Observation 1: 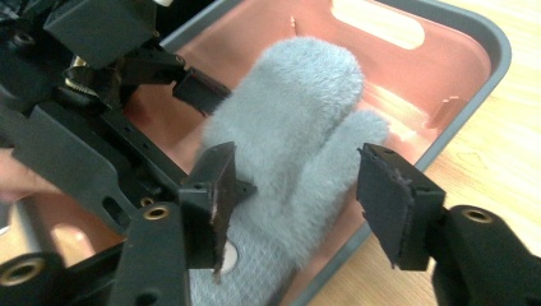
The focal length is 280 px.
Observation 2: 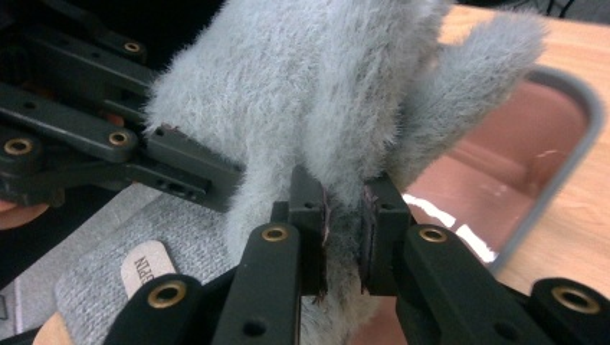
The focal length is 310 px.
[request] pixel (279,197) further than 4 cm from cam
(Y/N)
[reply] Y
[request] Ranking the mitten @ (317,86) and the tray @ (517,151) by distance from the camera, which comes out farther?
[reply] the tray
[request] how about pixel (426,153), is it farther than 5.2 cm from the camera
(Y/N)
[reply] Y
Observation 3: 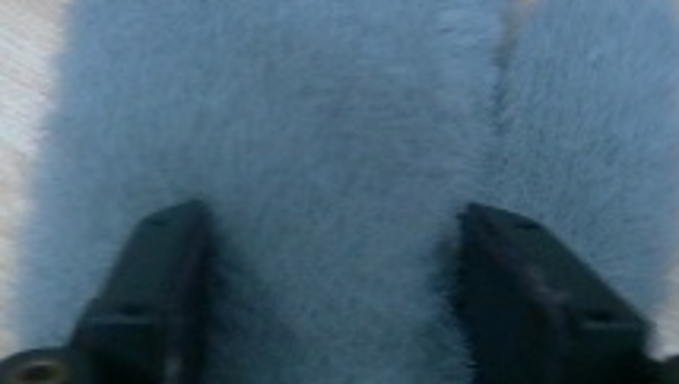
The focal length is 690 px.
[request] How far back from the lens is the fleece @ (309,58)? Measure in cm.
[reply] about 11.6 cm
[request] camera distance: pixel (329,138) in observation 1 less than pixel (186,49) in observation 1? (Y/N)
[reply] Y
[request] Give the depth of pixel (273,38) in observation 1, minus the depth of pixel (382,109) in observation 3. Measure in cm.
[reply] 16.1 cm
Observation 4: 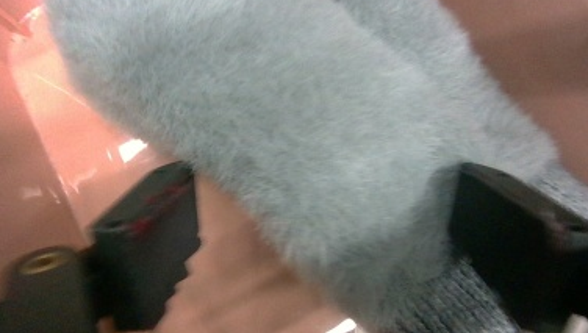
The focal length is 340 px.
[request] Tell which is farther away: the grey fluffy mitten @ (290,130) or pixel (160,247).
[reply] the grey fluffy mitten @ (290,130)
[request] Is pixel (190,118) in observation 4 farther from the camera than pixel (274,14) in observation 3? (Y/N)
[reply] N
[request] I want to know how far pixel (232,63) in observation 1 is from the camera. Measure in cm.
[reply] about 26.1 cm
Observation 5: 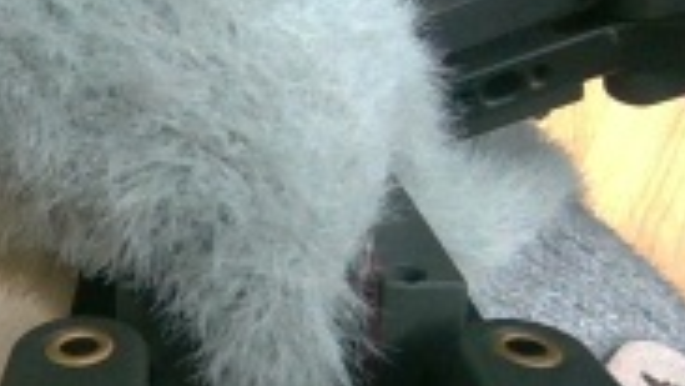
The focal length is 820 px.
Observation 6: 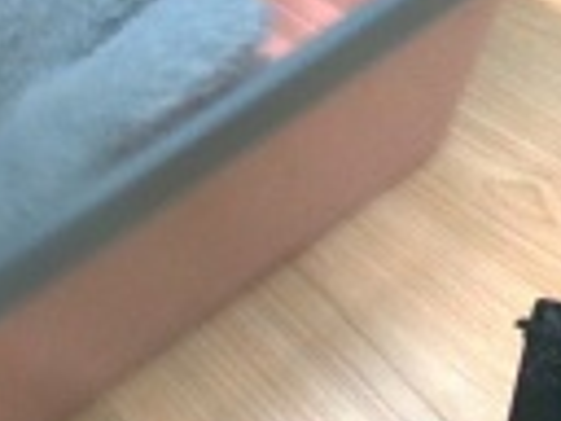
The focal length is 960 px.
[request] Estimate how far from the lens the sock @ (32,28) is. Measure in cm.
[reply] about 23.0 cm
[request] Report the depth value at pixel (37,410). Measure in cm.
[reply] about 21.4 cm
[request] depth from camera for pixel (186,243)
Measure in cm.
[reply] about 21.2 cm
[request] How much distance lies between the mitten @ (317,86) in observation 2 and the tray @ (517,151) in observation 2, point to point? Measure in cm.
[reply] about 21.9 cm
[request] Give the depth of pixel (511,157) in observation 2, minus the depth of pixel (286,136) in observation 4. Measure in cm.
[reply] 14.9 cm
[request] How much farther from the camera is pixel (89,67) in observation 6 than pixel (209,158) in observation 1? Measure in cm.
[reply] 14.2 cm
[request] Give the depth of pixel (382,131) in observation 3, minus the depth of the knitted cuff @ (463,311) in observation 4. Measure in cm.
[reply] 2.0 cm
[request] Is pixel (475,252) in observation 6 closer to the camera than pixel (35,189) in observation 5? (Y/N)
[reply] N
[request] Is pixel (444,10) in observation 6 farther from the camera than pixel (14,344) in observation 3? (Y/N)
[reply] Y
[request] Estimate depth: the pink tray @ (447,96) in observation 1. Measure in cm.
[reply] about 20.0 cm
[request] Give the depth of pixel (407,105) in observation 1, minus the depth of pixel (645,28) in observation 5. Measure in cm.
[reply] 12.2 cm
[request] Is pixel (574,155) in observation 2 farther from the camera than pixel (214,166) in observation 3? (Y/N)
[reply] Y
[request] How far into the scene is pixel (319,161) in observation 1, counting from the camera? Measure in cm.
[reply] about 14.9 cm
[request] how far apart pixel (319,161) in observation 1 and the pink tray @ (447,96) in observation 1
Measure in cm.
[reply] about 12.3 cm
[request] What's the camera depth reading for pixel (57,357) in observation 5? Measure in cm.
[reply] about 6.7 cm
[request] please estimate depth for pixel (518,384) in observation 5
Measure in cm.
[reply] about 7.0 cm
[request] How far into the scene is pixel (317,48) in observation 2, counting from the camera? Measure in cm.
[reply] about 8.5 cm
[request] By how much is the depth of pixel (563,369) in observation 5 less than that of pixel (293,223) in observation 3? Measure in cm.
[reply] 2.8 cm
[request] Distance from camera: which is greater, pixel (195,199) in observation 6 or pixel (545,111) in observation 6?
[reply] pixel (545,111) in observation 6
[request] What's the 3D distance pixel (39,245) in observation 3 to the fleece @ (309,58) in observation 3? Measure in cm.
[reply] about 5.3 cm
